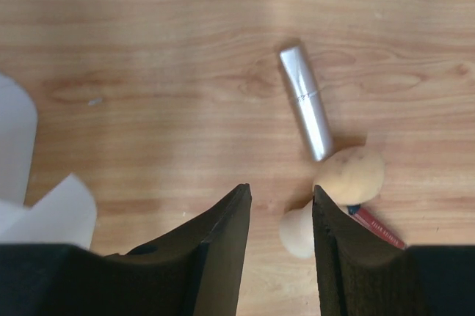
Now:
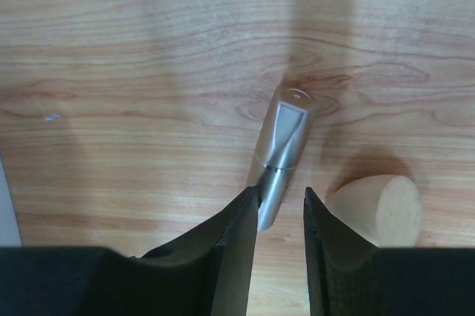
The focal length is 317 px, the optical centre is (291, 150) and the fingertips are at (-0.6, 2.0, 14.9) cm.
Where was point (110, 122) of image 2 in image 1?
[141, 103]
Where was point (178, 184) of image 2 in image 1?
[185, 158]
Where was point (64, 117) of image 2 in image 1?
[104, 101]
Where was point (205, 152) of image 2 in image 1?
[211, 125]
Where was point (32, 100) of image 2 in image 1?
[83, 87]
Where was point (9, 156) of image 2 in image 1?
[44, 141]
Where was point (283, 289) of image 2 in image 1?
[265, 268]
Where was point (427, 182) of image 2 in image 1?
[367, 138]
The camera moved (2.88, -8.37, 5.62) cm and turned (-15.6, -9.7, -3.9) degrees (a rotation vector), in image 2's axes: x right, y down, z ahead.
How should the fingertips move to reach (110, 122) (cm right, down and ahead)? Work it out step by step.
In image 1: (141, 103)
Lens distortion: small
Corrected for the turn = (141, 103) rotated by (15.6, 9.7, 3.9) degrees = (200, 6)
Disparity in y = 6 - 122 = -116 px
Pixels from centre = 6 - 150 = -144 px
Depth = (focal length · move down - pixels from centre · move ahead) / disparity = (317 · (-8.37) - (-144) · 5.62) / (-116) = (-2653.29 - (-809.28)) / (-116) = -1844.01 / (-116) = 15.9 cm
Right of the camera = (x - centre x) · depth / focal length = (110 - 291) · 15.9 / 317 = -9.1 cm
Down from the camera = (y - centre y) · depth / focal length = (122 - 150) · 15.9 / 317 = -1.4 cm
From the fingertips = (right, down, depth) - fingertips = (-9.1, -1.4, 15.9) - (-0.6, 2.0, 14.9) = (-8.5, -3.4, 1.0) cm
Between the fingers? no
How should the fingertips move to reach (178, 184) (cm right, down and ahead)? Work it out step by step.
In image 1: (185, 158)
Lens distortion: small
Corrected for the turn = (185, 158) rotated by (15.6, 9.7, 3.9) degrees = (242, 66)
Disparity in y = 66 - 184 = -118 px
Pixels from centre = 66 - 150 = -84 px
Depth = (focal length · move down - pixels from centre · move ahead) / disparity = (317 · (-8.37) - (-84) · 5.62) / (-118) = (-2653.29 - (-472.08)) / (-118) = -2181.21 / (-118) = 18.5 cm
Right of the camera = (x - centre x) · depth / focal length = (178 - 291) · 18.5 / 317 = -6.6 cm
Down from the camera = (y - centre y) · depth / focal length = (184 - 150) · 18.5 / 317 = 2.0 cm
From the fingertips = (right, down, depth) - fingertips = (-6.6, 2.0, 18.5) - (-0.6, 2.0, 14.9) = (-6.0, 0.0, 3.6) cm
Between the fingers? no
